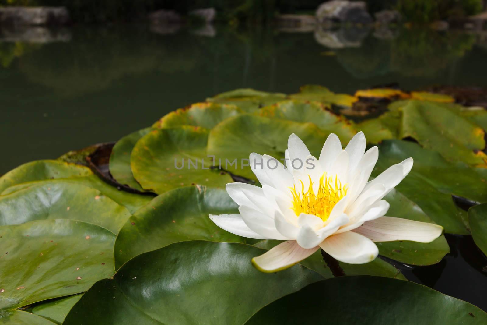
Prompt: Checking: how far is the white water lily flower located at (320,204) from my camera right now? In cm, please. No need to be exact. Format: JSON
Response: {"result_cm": 26}

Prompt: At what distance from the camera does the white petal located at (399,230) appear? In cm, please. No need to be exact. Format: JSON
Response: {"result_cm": 25}

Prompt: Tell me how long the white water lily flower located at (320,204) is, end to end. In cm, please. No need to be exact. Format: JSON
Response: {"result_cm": 13}

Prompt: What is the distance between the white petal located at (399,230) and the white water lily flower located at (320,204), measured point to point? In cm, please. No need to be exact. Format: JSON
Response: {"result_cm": 4}

